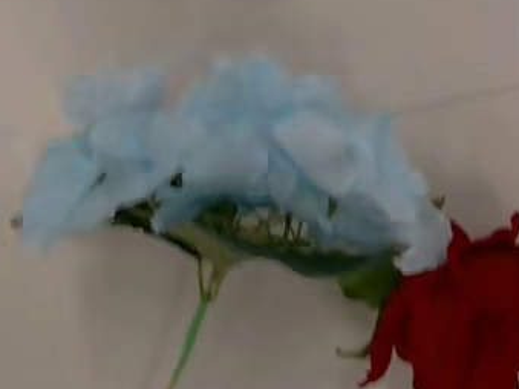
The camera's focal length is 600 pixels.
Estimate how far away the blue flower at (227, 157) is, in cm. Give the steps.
True size ~ 14.6 cm
Opposite edges: (50, 144), (417, 171)
Apparent size = sqrt((417 - 50)**2 + (171 - 144)**2) = 368 px
Depth = focal length * true size / apparent size = 600 * 14.6 / 368 = 23.8 cm
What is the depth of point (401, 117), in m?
0.303
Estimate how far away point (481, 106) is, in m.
0.291
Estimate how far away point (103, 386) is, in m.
0.345
